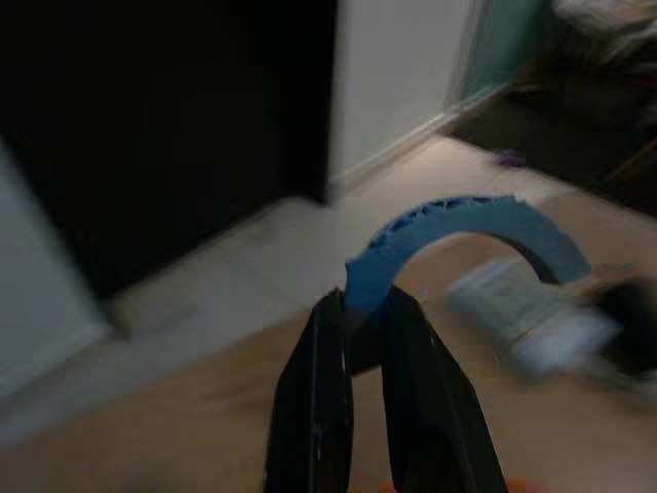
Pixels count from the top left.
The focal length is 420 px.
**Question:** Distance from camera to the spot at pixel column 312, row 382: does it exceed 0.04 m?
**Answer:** yes

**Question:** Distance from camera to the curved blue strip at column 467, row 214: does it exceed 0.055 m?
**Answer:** yes

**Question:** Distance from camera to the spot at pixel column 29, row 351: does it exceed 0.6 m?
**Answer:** yes

